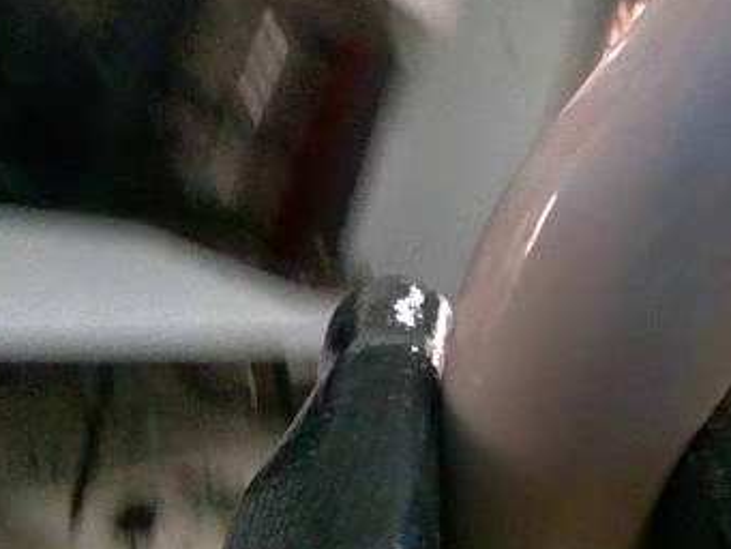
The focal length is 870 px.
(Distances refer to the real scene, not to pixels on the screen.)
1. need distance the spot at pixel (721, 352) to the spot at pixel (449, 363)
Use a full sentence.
The actual distance between the spot at pixel (721, 352) and the spot at pixel (449, 363) is close to 22 millimeters.
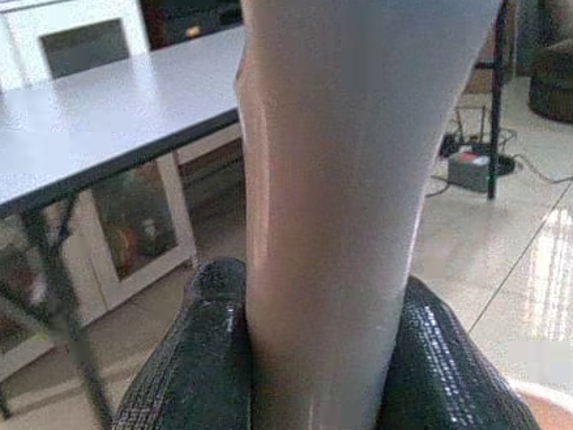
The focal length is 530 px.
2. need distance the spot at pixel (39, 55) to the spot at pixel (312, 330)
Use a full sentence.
The actual distance between the spot at pixel (39, 55) and the spot at pixel (312, 330) is close to 1176 millimeters.
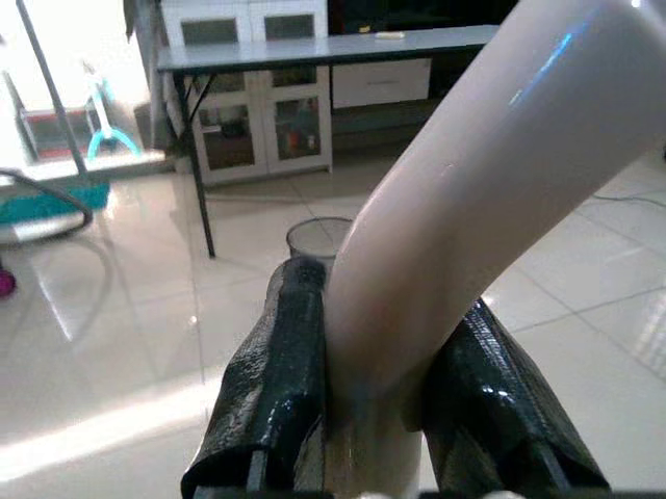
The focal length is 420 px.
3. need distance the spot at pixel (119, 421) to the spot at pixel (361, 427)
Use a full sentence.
The actual distance between the spot at pixel (119, 421) and the spot at pixel (361, 427) is close to 1037 millimeters.
